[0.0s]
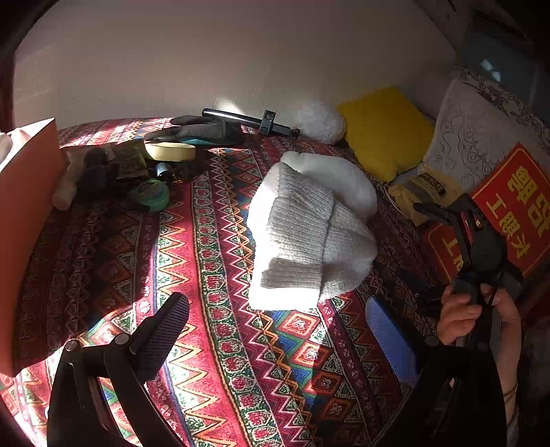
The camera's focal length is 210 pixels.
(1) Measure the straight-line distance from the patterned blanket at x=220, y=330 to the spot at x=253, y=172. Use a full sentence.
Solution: Taking depth into account, the patterned blanket at x=220, y=330 and the spot at x=253, y=172 are 30.6 cm apart.
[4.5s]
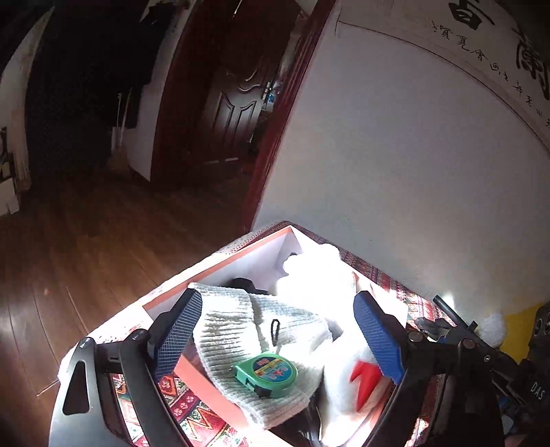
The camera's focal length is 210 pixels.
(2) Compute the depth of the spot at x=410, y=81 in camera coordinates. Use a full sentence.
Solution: From the lens, the spot at x=410, y=81 is about 45.2 cm away.
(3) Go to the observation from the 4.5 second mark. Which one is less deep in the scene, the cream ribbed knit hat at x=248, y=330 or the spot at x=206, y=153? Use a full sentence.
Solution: Between the cream ribbed knit hat at x=248, y=330 and the spot at x=206, y=153, the lens is nearest to the cream ribbed knit hat at x=248, y=330.
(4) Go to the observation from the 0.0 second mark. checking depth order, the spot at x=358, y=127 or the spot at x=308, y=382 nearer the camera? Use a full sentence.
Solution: In the depth comparison of the spot at x=358, y=127 and the spot at x=308, y=382, the closer one is the spot at x=308, y=382.
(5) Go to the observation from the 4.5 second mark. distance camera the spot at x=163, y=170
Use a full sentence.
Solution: The spot at x=163, y=170 sits 130.1 cm from the camera.
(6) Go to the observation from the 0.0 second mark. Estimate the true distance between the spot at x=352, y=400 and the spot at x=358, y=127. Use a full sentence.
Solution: The distance separating the spot at x=352, y=400 and the spot at x=358, y=127 is roughly 80.6 cm.
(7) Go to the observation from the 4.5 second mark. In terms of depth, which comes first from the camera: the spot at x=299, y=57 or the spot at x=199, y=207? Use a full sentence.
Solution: Of the two, the spot at x=299, y=57 and the spot at x=199, y=207, the one nearest the camera is the spot at x=299, y=57.
